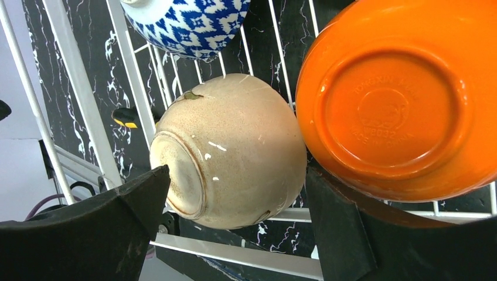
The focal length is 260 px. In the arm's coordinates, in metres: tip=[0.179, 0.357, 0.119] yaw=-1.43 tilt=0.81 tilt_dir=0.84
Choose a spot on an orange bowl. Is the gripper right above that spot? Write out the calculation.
Orange bowl: pixel (395, 100)
Spot straight below the gripper: (235, 173)
Error right in the picture ~ 0.076 m
Error up in the picture ~ 0.047 m
Picture right, in the arm's axes = (cos(yaw), sin(yaw)) = (cos(-1.43), sin(-1.43)) = (0.140, -0.990)
Picture up, in the arm's axes = (-sin(yaw), cos(yaw)) = (0.990, 0.140)
Move = error right * picture right + error up * picture up = 0.076 * (0.140, -0.990) + 0.047 * (0.990, 0.140) = (0.057, -0.069) m
New position = tip + move = (0.179, 0.357) + (0.057, -0.069) = (0.236, 0.288) m
Distance to move = sqrt(0.057**2 + (-0.069)**2) = 0.089 m
Lined up (within 0.02 m)? 0.089 >= 0.02, so no
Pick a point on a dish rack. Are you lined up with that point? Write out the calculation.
Dish rack: pixel (300, 266)
Spot straight below the gripper: (235, 173)
Error right in the picture ~ 0.041 m
Error up in the picture ~ -0.053 m
Picture right, in the arm's axes = (cos(yaw), sin(yaw)) = (cos(-1.43), sin(-1.43)) = (0.140, -0.990)
Picture up, in the arm's axes = (-sin(yaw), cos(yaw)) = (0.990, 0.140)
Move = error right * picture right + error up * picture up = 0.041 * (0.140, -0.990) + (-0.053) * (0.990, 0.140) = (-0.047, -0.048) m
New position = tip + move = (0.179, 0.357) + (-0.047, -0.048) = (0.132, 0.309) m
Distance to move = sqrt((-0.047)**2 + (-0.048)**2) = 0.067 m
Lined up (within 0.02 m)? 0.067 >= 0.02, so no
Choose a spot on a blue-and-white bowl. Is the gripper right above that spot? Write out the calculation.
Blue-and-white bowl: pixel (190, 27)
Spot straight below the gripper: (235, 173)
Error right in the picture ~ -0.050 m
Error up in the picture ~ 0.086 m
Picture right, in the arm's axes = (cos(yaw), sin(yaw)) = (cos(-1.43), sin(-1.43)) = (0.140, -0.990)
Picture up, in the arm's axes = (-sin(yaw), cos(yaw)) = (0.990, 0.140)
Move = error right * picture right + error up * picture up = -0.050 * (0.140, -0.990) + 0.086 * (0.990, 0.140) = (0.078, 0.062) m
New position = tip + move = (0.179, 0.357) + (0.078, 0.062) = (0.257, 0.419) m
Distance to move = sqrt(0.078**2 + 0.062**2) = 0.100 m
Lined up (within 0.02 m)? 0.100 >= 0.02, so no
